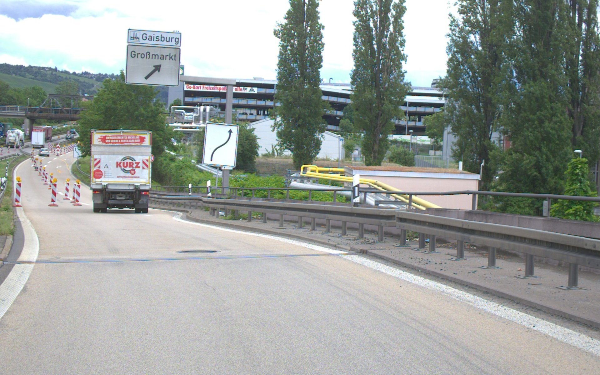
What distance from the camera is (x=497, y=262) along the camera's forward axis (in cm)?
1570

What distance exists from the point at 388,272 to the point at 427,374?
753 cm

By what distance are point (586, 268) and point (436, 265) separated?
3.59 m

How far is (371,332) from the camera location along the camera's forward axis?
32.4ft

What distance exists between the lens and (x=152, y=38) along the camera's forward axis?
54540 millimetres

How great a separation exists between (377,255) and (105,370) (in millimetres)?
10579

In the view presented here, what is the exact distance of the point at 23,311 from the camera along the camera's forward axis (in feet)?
37.8

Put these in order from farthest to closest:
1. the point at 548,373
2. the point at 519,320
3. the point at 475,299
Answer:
the point at 475,299, the point at 519,320, the point at 548,373

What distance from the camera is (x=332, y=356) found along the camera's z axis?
8.69 meters

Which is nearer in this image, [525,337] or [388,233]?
[525,337]

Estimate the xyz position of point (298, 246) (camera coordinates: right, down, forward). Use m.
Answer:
(0.01, 1.22, 21.01)

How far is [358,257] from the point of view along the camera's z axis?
58.8 feet

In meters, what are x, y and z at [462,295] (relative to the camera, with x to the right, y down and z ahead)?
(1.94, 1.31, 12.63)

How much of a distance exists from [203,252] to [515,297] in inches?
345

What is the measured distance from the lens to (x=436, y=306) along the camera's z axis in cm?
1168

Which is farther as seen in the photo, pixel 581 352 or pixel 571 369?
pixel 581 352

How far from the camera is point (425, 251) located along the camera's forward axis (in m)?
18.1

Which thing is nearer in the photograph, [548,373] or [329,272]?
[548,373]

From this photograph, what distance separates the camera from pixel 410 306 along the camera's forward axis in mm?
11762

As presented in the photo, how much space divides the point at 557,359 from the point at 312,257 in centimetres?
955

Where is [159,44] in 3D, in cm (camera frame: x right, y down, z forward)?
(-706, -703, 5446)

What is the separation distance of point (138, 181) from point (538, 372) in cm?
3812

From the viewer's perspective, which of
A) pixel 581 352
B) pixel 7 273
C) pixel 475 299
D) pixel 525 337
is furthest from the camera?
pixel 7 273
